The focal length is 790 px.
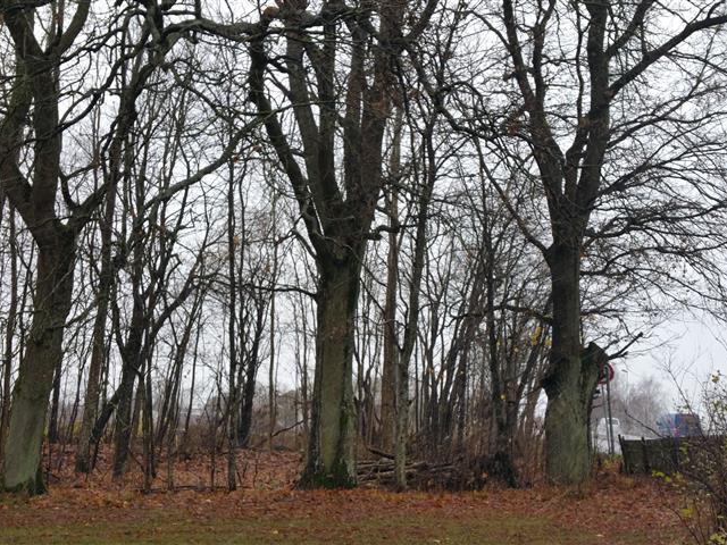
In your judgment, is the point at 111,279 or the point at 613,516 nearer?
the point at 111,279

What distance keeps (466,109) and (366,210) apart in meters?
6.14

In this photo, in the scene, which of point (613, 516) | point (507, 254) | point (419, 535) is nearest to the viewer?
point (419, 535)

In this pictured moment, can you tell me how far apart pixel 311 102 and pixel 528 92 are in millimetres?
4776

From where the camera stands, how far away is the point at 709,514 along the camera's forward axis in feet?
22.8

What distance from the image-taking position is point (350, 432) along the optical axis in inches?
540

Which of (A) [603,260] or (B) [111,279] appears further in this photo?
(A) [603,260]

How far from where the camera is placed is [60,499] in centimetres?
1129

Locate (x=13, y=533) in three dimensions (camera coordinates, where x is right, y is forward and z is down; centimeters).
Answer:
(-361, 807, 269)

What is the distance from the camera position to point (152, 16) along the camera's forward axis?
22.9ft

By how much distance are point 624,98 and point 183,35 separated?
8.44 metres

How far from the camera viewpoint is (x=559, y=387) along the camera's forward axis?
1560 cm

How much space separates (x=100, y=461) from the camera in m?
19.9

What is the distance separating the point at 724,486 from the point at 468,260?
609 inches

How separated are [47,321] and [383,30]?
475 centimetres

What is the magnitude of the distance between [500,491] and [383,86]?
379 inches

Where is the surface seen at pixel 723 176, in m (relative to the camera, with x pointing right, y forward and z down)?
(6.21, 13.65, -1.66)

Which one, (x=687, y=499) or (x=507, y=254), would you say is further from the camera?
(x=507, y=254)

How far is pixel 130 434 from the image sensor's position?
18037 millimetres

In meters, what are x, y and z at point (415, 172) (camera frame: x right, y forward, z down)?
(0.71, 10.87, -1.39)

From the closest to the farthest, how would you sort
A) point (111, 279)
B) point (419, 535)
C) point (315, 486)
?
point (111, 279) → point (419, 535) → point (315, 486)

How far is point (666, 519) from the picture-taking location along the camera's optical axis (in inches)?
398

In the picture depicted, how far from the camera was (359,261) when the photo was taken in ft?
45.3
